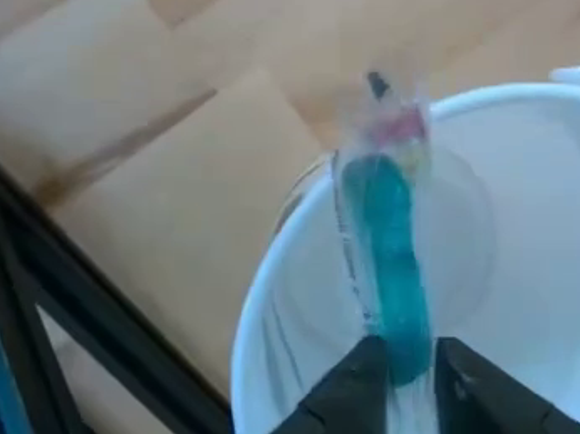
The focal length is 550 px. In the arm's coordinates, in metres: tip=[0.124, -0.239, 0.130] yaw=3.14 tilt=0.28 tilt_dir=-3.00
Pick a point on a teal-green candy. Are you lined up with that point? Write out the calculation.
Teal-green candy: at (388, 257)
Spot straight below the gripper: (416, 366)
Gap right in the image: about -0.003 m
Gap up in the image: about 0.021 m
Image right, in the arm's axes = (cos(yaw), sin(yaw)) = (cos(3.14), sin(3.14)) = (-1.000, 0.002)
Image up, in the arm's axes = (-sin(yaw), cos(yaw)) = (-0.002, -1.000)
Move = gap right * image right + gap up * image up = -0.003 * (-1.000, 0.002) + 0.021 * (-0.002, -1.000) = (0.003, -0.021) m
Target = tip + move = (0.124, -0.239) + (0.003, -0.021) = (0.127, -0.260) m
Length of the move = sqrt(0.003^2 + (-0.021)^2) = 0.021 m
Lined up (within 0.02 m)? 0.021 >= 0.02, so no
